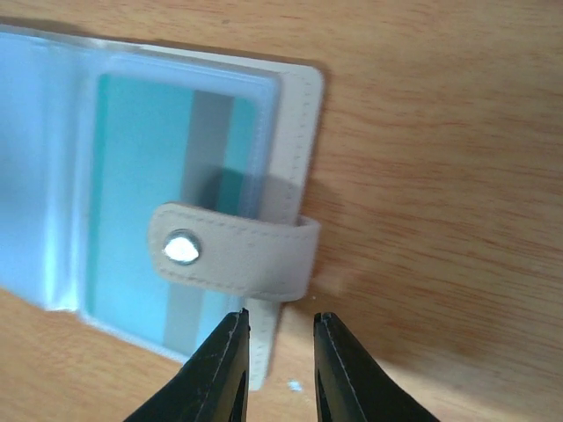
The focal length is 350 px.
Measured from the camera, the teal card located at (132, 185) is 11 centimeters away.
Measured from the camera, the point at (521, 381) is 9 centimeters away.
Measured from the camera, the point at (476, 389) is 10 centimeters away.
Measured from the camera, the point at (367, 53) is 9 centimeters away.
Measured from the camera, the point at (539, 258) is 9 centimeters away.
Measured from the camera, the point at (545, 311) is 9 centimeters away.
